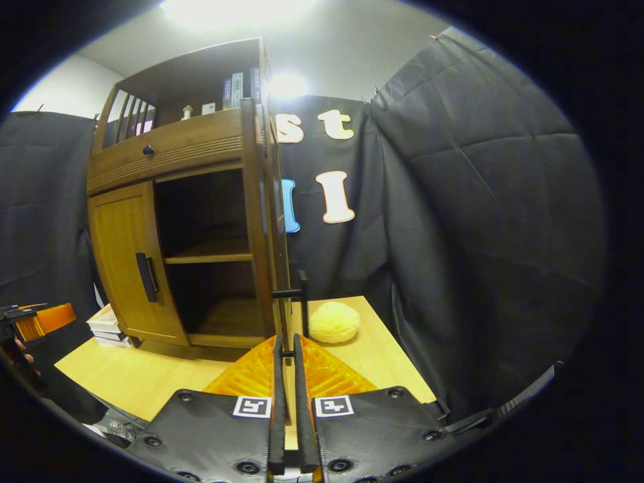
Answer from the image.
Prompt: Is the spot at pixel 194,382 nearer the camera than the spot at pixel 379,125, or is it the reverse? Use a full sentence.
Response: Comparing how far the spot at pixel 194,382 and the spot at pixel 379,125 are from the camera, the nearer is the spot at pixel 194,382.

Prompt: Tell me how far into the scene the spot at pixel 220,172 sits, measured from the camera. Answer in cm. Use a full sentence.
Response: The z-distance from the camera to the spot at pixel 220,172 is 43.1 centimetres.

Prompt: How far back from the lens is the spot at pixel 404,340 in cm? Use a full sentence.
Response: The depth of the spot at pixel 404,340 is 97.9 centimetres.

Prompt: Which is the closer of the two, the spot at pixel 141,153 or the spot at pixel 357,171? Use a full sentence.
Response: Between the spot at pixel 141,153 and the spot at pixel 357,171, the one that comes first in depth is the spot at pixel 141,153.

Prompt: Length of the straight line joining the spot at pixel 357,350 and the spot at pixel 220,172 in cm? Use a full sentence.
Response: The 3D distance between the spot at pixel 357,350 and the spot at pixel 220,172 comes to 68.4 centimetres.

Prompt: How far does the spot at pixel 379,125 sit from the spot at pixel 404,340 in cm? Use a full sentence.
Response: The distance from the spot at pixel 404,340 to the spot at pixel 379,125 is 144.3 centimetres.

